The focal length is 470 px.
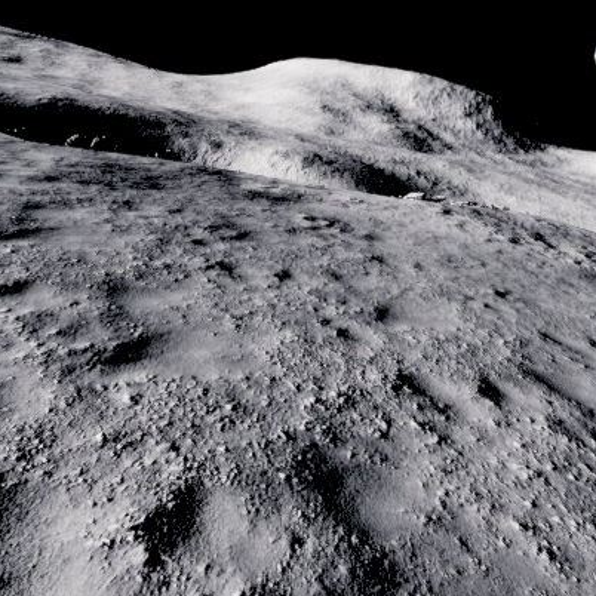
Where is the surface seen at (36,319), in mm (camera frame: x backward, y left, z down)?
(-5206, 2759, 240)

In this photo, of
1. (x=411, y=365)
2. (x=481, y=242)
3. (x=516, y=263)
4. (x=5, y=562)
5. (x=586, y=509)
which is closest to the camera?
(x=5, y=562)

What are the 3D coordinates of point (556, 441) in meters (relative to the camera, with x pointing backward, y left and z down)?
(-4.77, -2.72, 1.50)

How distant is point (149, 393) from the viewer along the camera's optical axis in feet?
13.9

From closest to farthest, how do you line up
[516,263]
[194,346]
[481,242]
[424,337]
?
[194,346], [424,337], [516,263], [481,242]

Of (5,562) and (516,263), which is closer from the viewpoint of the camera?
(5,562)

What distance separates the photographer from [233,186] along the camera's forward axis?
16.4 m

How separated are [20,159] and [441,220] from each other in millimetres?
14734

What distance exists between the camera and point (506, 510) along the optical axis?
3.63 meters

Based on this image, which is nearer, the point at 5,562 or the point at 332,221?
the point at 5,562

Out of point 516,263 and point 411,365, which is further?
point 516,263

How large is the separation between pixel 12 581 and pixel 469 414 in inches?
165

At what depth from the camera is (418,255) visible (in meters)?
12.2

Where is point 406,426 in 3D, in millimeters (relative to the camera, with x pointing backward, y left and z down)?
(-4551, -1080, 1263)

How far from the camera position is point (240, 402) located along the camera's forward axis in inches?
172

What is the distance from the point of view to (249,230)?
36.1 ft

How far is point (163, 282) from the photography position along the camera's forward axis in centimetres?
700

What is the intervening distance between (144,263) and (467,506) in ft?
19.2

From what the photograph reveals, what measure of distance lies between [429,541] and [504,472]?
136cm

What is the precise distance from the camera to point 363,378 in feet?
17.5

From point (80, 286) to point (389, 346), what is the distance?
408cm

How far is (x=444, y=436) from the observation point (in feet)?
14.7

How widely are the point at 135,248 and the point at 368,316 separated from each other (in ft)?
13.3
